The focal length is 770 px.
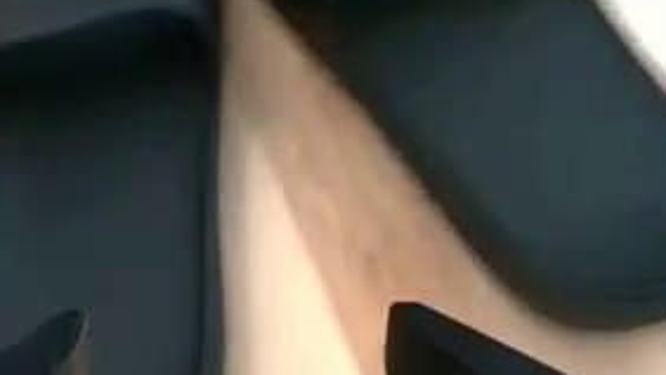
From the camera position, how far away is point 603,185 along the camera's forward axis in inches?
10.27

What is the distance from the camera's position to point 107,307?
229 millimetres

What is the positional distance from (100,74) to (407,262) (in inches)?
4.97

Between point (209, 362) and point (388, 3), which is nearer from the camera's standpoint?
point (209, 362)

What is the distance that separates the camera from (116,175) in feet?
0.822

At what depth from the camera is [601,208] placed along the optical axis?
0.841ft

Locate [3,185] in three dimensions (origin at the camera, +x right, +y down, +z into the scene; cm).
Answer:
(-11.3, -0.1, 24.7)

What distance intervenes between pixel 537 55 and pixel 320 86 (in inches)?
3.12

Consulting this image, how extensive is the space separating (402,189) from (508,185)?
0.042 meters

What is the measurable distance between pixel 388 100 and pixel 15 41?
13.1 centimetres

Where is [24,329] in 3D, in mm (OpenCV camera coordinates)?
(-96, 44, 225)

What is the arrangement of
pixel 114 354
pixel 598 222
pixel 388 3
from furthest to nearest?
pixel 388 3 > pixel 598 222 > pixel 114 354

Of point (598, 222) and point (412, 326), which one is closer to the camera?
point (412, 326)

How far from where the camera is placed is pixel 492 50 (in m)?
0.289

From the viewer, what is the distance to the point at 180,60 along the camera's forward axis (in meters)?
0.266

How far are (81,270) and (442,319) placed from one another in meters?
0.162

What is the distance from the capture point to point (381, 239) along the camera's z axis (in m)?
0.281

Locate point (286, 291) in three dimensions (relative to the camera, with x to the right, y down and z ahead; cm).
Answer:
(-1.7, 3.6, 27.0)

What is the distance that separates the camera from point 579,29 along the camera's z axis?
11.54 inches

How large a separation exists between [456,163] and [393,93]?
35mm

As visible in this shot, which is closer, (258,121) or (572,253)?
(572,253)

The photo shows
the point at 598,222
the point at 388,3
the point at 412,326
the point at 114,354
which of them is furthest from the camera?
the point at 388,3

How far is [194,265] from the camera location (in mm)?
238
